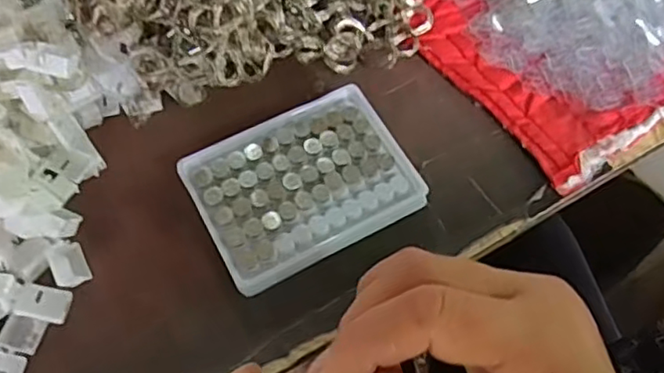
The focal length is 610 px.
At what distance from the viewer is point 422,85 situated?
44.2 centimetres

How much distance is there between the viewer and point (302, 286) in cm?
37.2

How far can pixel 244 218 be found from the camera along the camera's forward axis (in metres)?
0.37

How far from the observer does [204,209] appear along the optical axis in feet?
1.21

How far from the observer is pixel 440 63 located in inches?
17.56

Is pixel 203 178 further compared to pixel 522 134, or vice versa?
pixel 522 134

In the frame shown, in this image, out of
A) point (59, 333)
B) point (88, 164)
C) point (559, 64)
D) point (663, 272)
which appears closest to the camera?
point (59, 333)

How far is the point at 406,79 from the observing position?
1.453 feet

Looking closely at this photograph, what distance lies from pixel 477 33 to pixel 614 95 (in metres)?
0.11

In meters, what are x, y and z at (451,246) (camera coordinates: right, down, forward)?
(0.076, 0.038, 0.387)

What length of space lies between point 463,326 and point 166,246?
24.7 centimetres

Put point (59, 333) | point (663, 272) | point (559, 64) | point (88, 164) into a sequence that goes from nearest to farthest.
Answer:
1. point (59, 333)
2. point (88, 164)
3. point (559, 64)
4. point (663, 272)

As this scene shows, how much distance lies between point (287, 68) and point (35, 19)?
0.17 metres

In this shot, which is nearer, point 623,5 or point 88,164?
point 88,164

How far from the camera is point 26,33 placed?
1.253 ft

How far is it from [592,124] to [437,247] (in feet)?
0.48

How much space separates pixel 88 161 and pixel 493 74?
0.28 metres

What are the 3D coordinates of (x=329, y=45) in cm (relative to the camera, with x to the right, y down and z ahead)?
(-0.2, -10.0, 43.4)

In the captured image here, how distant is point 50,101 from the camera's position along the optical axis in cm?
37.1

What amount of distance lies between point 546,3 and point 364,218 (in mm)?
229

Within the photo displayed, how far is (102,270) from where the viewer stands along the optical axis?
372mm

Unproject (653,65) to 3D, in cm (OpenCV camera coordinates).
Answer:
(23.4, -8.8, 44.5)
